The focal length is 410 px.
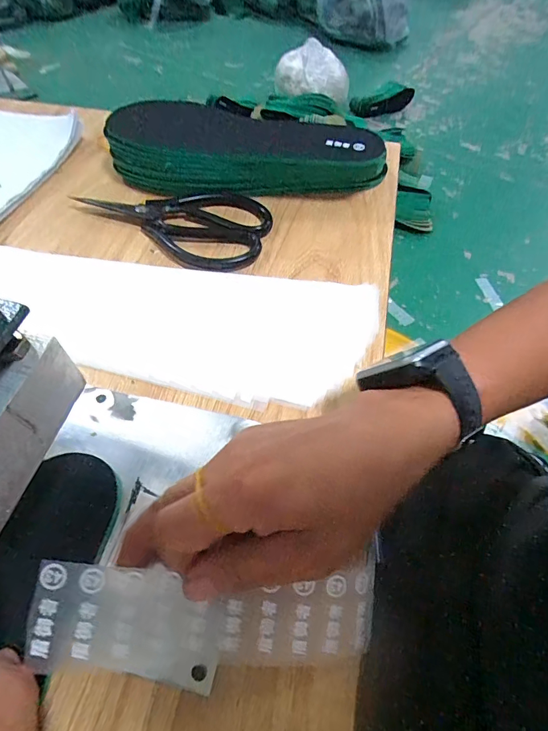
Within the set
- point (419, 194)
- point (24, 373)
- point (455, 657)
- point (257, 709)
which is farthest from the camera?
point (419, 194)

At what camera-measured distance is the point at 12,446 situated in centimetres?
16.8

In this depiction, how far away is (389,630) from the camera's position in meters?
0.37

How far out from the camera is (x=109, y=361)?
1.174 feet

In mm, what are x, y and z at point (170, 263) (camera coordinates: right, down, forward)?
(-90, -88, 357)

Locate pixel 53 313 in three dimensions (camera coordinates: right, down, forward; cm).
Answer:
(-18.9, -4.4, 35.3)

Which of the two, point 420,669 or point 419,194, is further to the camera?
point 419,194

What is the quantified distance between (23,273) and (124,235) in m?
0.09

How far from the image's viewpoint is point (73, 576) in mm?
173

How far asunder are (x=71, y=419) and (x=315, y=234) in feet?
0.87

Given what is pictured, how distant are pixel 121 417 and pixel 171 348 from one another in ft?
0.35

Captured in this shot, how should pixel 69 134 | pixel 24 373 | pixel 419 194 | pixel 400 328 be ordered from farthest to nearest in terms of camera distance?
1. pixel 419 194
2. pixel 400 328
3. pixel 69 134
4. pixel 24 373

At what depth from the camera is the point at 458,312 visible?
142.3 centimetres

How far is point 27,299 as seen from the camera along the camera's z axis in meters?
0.35

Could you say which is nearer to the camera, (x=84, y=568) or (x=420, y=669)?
(x=84, y=568)

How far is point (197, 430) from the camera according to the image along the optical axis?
0.27 meters

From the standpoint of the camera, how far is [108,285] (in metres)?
0.36

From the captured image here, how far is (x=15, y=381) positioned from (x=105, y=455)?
0.10 m

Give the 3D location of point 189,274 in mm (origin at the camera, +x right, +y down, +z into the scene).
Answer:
(-72, -78, 352)

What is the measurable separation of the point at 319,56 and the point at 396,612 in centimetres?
243.8

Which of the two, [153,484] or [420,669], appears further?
[420,669]

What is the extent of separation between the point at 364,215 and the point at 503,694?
42.3 cm

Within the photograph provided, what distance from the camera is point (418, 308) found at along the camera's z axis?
1412 millimetres
